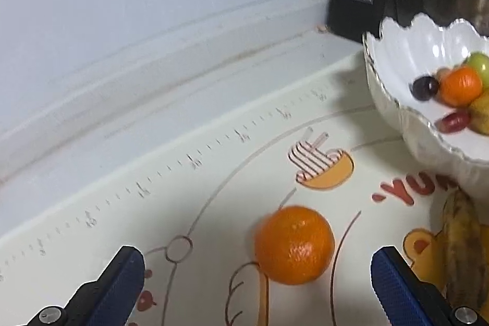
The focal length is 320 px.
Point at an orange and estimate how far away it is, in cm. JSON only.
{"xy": [294, 242], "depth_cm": 16.5}
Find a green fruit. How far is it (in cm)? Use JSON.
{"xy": [479, 61], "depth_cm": 27.3}
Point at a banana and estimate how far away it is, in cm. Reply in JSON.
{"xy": [468, 276], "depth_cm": 14.8}
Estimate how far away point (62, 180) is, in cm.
25.8
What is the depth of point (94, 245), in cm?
20.7
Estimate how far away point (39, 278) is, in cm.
18.5
